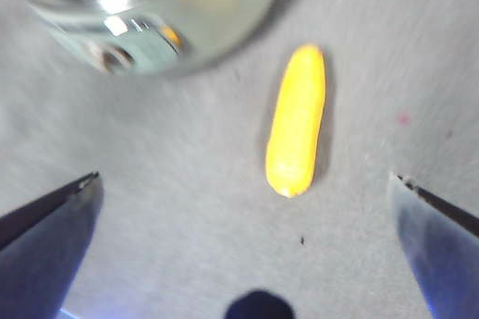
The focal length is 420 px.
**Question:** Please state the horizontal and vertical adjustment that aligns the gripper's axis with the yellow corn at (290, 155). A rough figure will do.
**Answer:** Right: 3cm; down: 9cm.

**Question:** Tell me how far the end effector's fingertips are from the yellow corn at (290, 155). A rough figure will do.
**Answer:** Approximately 21cm.

